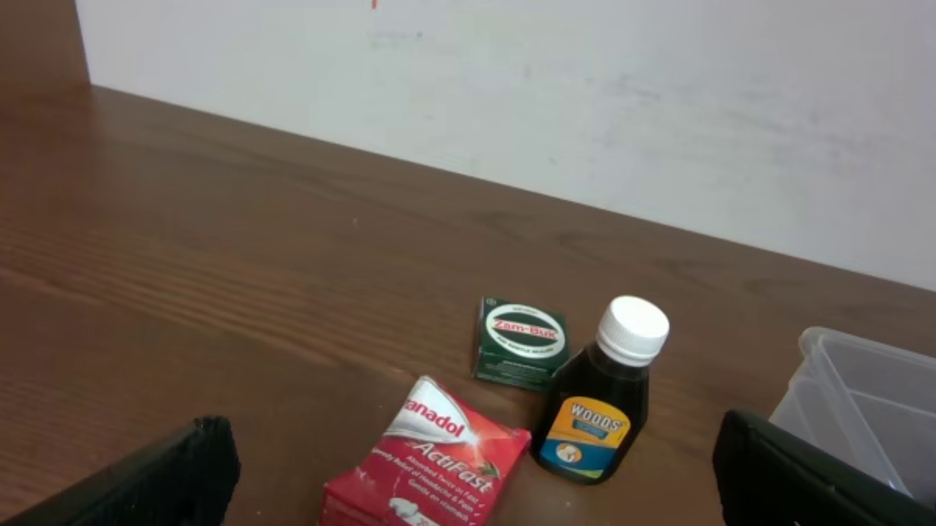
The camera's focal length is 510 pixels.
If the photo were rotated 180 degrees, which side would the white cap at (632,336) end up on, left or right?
left
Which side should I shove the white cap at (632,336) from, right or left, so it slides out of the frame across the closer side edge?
left
